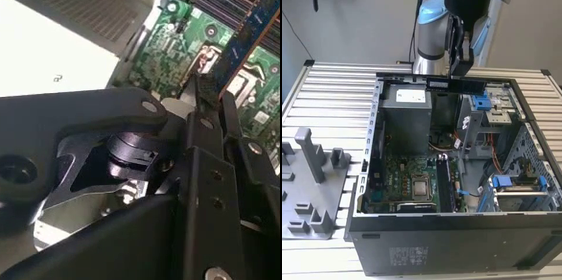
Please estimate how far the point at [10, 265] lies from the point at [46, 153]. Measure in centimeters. ~2.1cm
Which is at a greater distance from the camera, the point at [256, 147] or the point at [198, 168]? the point at [256, 147]
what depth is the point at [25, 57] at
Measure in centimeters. ~24.4cm
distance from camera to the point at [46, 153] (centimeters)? ~7.9cm
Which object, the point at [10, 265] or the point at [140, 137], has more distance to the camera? the point at [140, 137]
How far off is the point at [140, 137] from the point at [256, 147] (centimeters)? ~4.3cm
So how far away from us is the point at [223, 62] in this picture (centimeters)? ~15.6cm
